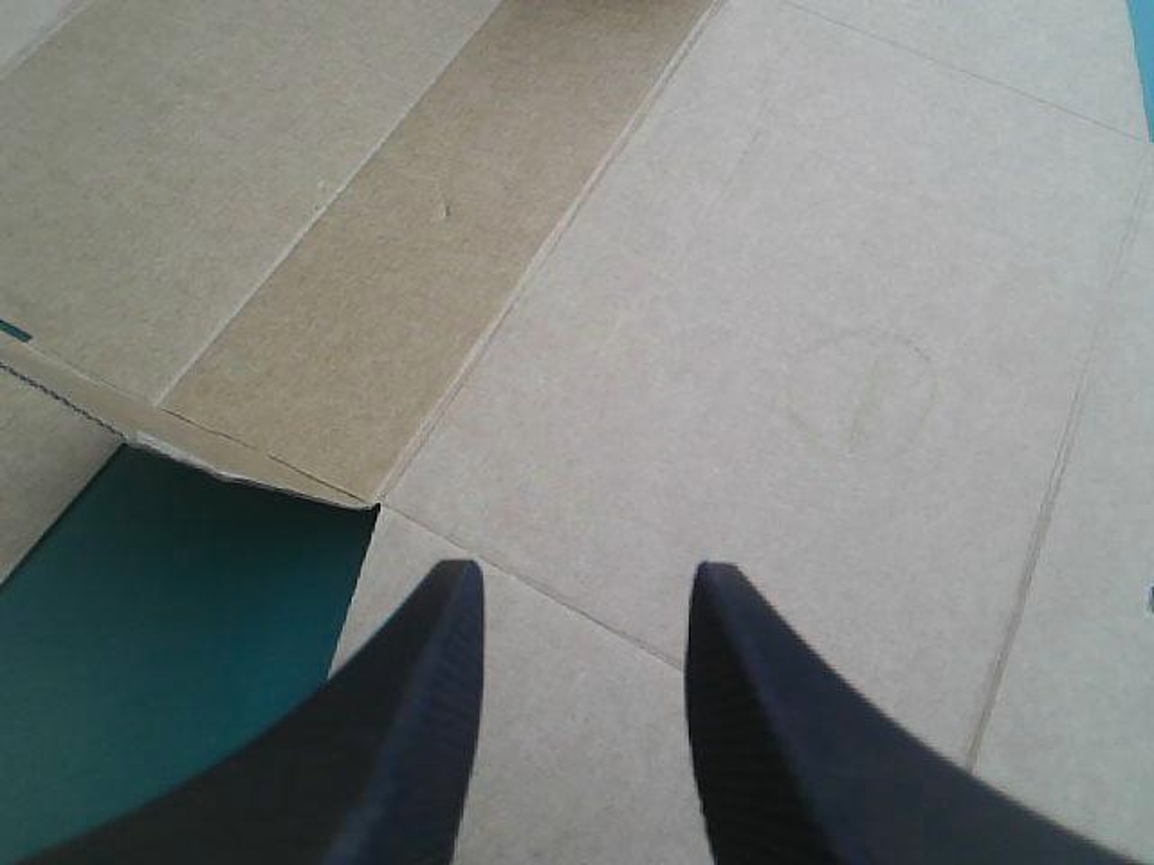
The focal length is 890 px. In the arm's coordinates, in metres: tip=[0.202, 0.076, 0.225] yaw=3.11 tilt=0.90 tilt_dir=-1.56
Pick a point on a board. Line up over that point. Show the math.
Board: at (722, 271)
Going straight down, the gripper lands at: (596, 774)
Gap right in the picture ≈ 0.046 m
Gap up in the picture ≈ 0.173 m
Picture right, in the arm's axes = (cos(yaw), sin(yaw)) = (cos(3.11), sin(3.11)) = (-1.000, 0.032)
Picture up, in the arm's axes = (-sin(yaw), cos(yaw)) = (-0.032, -1.000)
Move = gap right × picture right + gap up × picture up = 0.046 × (-1.000, 0.032) + 0.173 × (-0.032, -1.000) = (-0.052, -0.172) m
Goal = tip + move = (0.202, 0.076) + (-0.052, -0.172) = (0.150, -0.096) m
Distance to move = √((-0.052)² + (-0.172)²) = 0.180 m
Lined up to begin with (within 0.02 m)? 0.180 ≥ 0.02, so no
